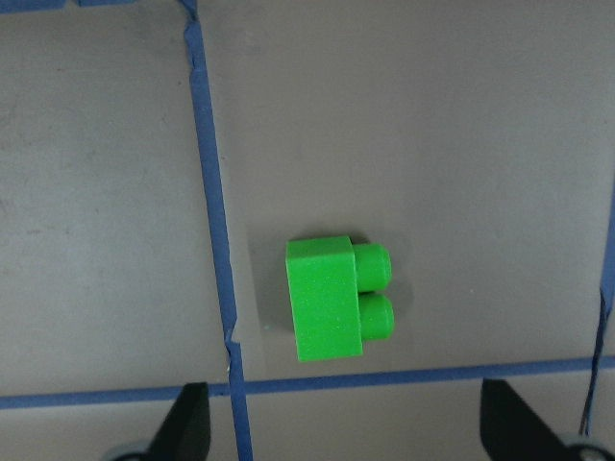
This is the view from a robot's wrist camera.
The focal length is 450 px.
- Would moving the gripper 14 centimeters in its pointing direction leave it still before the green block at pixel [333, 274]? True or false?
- False.
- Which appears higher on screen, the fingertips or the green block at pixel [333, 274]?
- The green block at pixel [333, 274].
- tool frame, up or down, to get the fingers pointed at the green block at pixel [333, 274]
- Up.
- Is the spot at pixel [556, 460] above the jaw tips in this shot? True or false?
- False.
